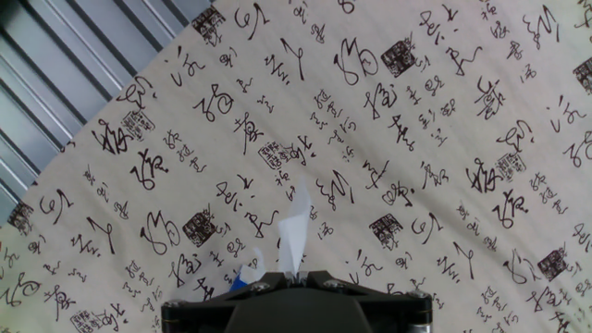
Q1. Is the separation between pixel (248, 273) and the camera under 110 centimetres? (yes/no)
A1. yes

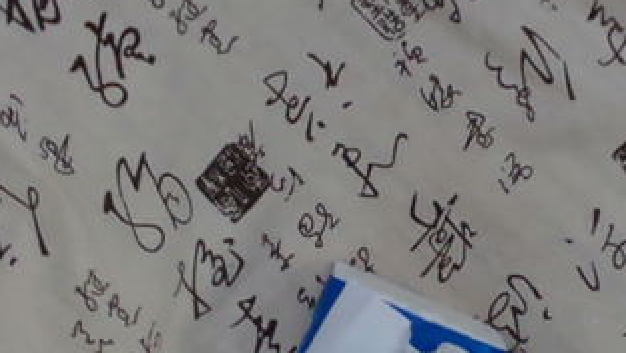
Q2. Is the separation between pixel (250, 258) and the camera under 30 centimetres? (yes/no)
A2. no

